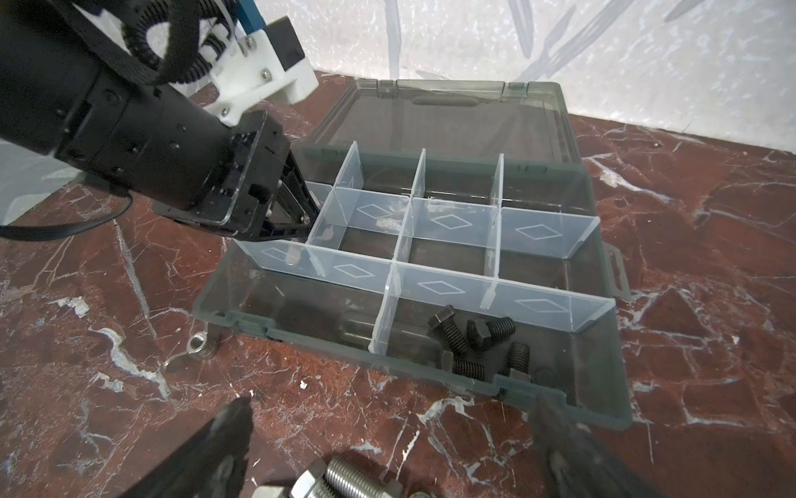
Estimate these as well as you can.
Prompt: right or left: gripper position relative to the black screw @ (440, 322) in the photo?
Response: left

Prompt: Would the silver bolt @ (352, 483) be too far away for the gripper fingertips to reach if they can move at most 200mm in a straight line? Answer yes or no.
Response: no

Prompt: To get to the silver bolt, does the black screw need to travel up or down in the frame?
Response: down

